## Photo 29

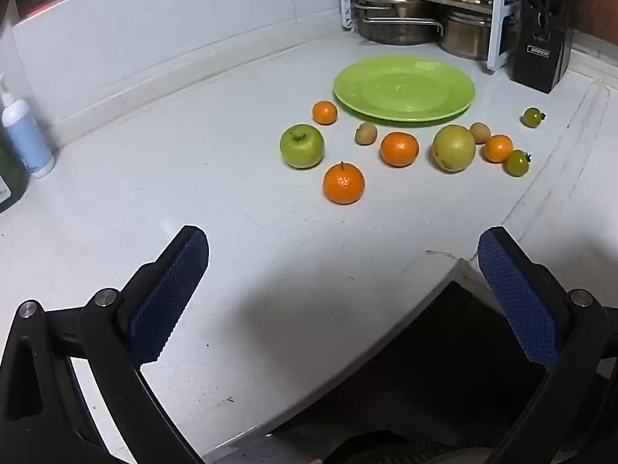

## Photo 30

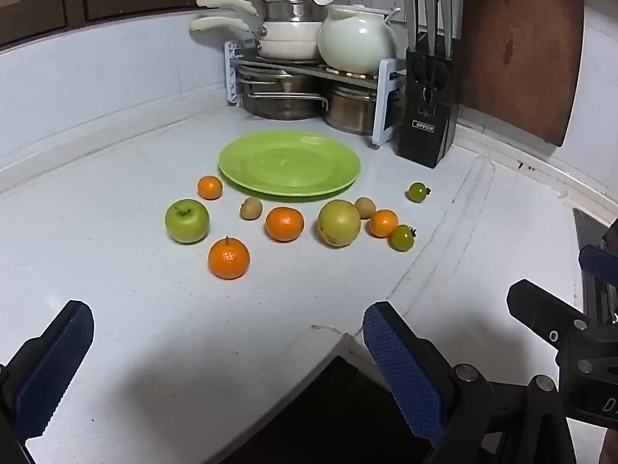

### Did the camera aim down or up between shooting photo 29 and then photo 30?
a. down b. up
b. up

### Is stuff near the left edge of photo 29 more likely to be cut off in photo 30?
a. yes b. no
a. yes

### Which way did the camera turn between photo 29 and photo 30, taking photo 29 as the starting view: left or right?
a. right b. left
a. right

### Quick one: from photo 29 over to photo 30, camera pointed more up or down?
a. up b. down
a. up

